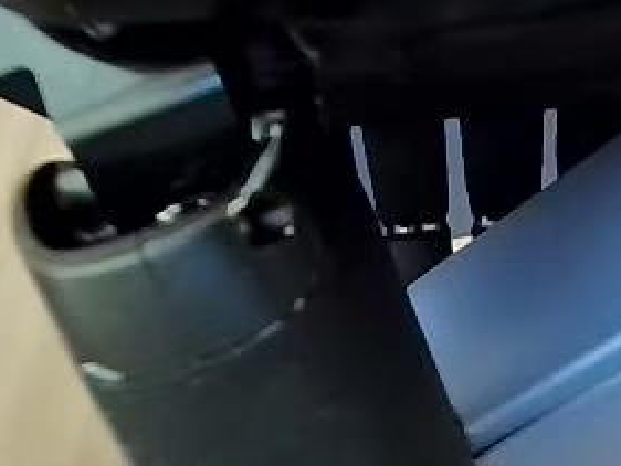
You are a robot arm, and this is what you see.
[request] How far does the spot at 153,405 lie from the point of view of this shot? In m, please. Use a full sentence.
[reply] The spot at 153,405 lies at roughly 0.065 m from the camera.
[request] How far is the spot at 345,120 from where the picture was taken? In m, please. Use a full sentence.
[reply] Relative to the camera, the spot at 345,120 sits at a depth of 0.070 m.
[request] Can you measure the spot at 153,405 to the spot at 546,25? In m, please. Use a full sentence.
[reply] The direct distance between the spot at 153,405 and the spot at 546,25 works out to 0.049 m.
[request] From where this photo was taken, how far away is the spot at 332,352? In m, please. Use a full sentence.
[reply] Looking through the camera, the spot at 332,352 is about 0.064 m away.
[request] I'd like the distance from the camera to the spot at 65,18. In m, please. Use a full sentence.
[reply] The camera sees the spot at 65,18 at a depth of 0.058 m.
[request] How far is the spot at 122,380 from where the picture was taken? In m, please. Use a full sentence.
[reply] The estimated depth of the spot at 122,380 from the camera is 0.064 m.
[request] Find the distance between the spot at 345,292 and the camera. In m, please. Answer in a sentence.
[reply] The camera's distance to the spot at 345,292 comes out to 0.064 m.
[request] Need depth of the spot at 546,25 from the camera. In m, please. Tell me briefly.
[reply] The depth of the spot at 546,25 is 0.057 m.
